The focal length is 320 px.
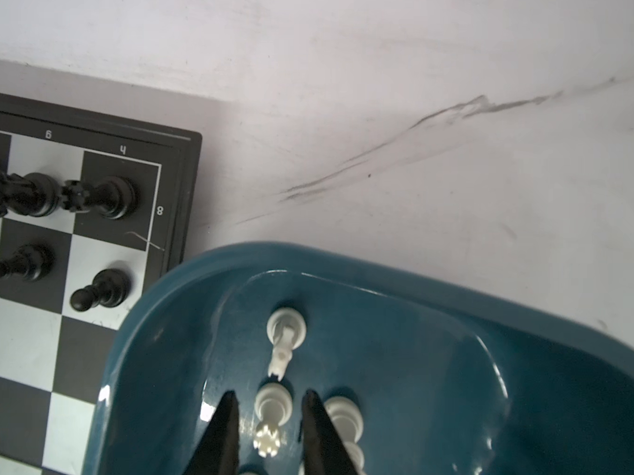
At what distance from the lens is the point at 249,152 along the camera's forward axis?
0.14m

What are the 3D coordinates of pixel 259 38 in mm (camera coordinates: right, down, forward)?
(-27, -86, 140)

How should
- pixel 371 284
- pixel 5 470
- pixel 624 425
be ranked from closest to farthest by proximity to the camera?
pixel 371 284, pixel 624 425, pixel 5 470

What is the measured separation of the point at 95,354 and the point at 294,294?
0.09m

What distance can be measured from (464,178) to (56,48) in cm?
20.2

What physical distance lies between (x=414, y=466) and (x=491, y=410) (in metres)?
0.04

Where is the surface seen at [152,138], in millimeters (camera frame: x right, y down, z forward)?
(-69, -38, 120)

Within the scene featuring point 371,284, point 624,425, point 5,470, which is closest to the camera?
point 371,284

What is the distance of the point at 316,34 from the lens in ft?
0.46

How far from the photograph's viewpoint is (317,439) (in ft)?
0.24

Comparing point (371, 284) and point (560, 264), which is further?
point (560, 264)

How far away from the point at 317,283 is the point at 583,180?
4.65 inches

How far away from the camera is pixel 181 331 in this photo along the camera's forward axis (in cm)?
12.2

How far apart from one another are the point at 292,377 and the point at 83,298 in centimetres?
9.6

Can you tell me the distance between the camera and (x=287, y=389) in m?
0.15

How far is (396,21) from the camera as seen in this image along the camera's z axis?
0.14 meters

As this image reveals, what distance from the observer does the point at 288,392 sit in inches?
5.91

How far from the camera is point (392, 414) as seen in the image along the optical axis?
0.503ft

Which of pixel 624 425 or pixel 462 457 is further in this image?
pixel 462 457

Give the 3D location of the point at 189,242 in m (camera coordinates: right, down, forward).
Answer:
(-0.063, 0.002, 0.145)

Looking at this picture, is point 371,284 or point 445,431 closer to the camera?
point 371,284

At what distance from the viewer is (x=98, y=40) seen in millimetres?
136

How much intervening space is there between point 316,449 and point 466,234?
0.11 meters
